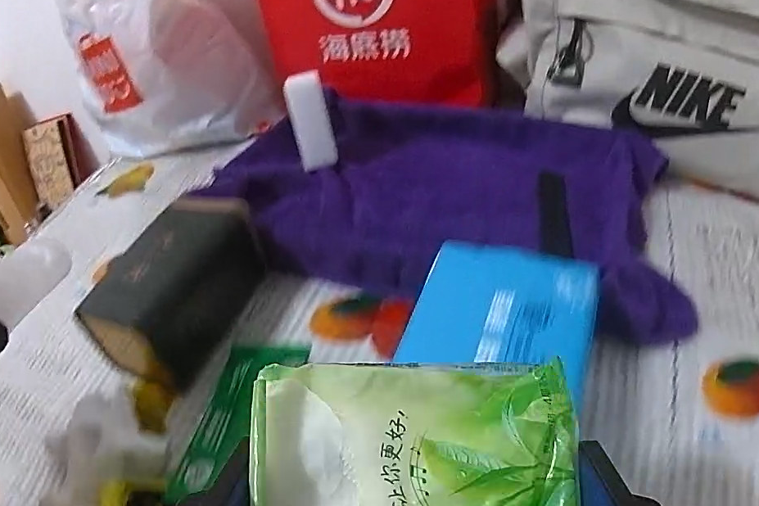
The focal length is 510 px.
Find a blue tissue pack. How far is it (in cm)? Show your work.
Position in the image: (490, 304)
Edge pixels: (421, 294), (591, 338)
Span in pixels = sqrt((591 - 421)^2 + (338 - 294)^2) = 176 px
Real span ≈ 8.5 cm
Distance from the camera = focal length * real span / span in pixels = 510 * 8.5 / 176 = 24.6 cm
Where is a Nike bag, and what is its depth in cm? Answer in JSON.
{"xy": [753, 101], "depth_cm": 32.2}
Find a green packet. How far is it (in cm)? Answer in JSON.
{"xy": [408, 493], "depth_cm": 9.6}
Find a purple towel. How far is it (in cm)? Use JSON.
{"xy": [417, 178], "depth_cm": 41.9}
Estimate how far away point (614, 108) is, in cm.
38.2
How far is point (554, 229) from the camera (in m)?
0.35
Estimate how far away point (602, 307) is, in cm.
27.2
